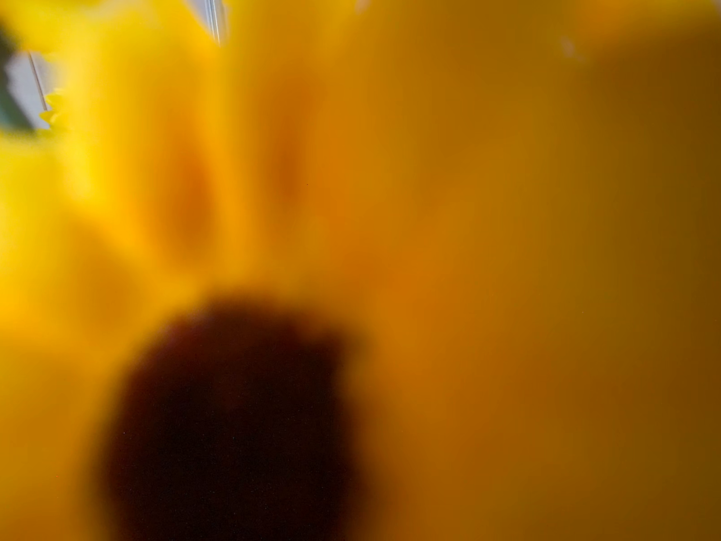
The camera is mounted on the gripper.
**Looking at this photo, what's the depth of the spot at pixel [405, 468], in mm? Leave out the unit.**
42

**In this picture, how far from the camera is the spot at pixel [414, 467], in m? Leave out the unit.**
0.04

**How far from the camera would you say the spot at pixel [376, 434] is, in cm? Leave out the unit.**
4

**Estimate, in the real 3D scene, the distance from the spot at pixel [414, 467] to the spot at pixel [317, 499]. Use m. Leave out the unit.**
0.03

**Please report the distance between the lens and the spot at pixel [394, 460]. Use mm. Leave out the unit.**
43

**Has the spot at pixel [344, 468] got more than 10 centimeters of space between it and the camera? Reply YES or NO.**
NO

